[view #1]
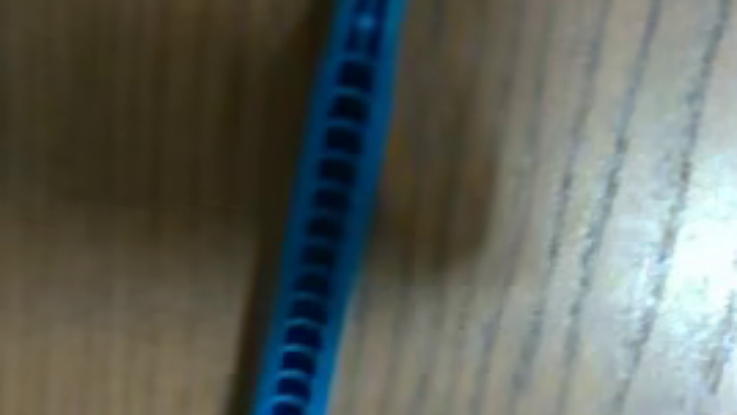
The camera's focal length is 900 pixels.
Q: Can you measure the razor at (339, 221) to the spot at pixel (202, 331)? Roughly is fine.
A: 3 centimeters
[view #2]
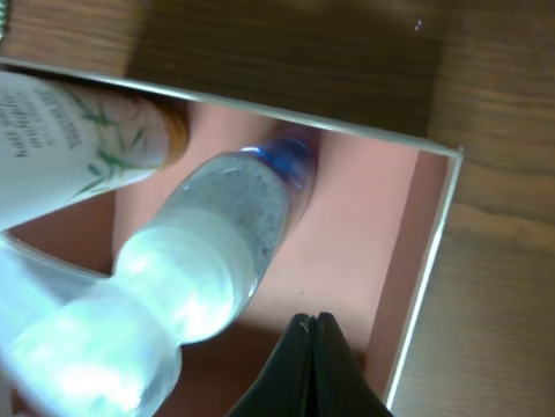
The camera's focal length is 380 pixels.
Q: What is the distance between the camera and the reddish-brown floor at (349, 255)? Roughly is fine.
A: 24 centimeters
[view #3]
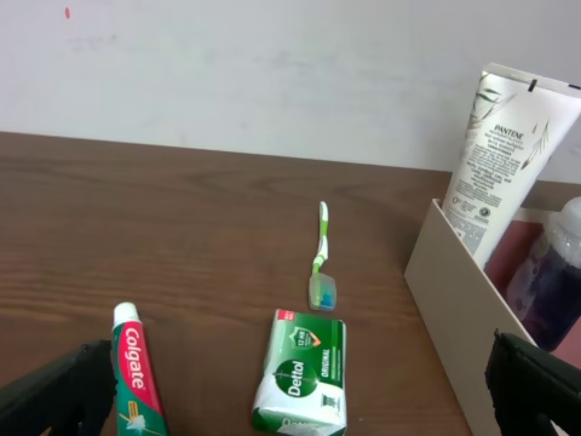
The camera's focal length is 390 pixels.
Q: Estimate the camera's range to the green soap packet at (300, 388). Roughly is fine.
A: 25 centimeters
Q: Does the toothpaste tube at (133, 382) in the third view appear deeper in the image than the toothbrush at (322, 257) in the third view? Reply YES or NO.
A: NO
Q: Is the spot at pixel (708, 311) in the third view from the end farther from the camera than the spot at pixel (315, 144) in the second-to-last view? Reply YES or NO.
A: NO
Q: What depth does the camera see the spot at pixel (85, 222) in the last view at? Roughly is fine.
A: 41 centimeters
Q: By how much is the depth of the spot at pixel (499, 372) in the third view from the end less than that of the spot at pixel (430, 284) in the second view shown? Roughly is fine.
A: 8 centimeters
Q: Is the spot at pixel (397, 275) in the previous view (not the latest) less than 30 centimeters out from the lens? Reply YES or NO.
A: YES
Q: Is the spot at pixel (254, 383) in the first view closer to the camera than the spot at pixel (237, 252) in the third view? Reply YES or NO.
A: YES
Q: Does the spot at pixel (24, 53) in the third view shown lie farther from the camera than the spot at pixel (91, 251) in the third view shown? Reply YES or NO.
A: YES
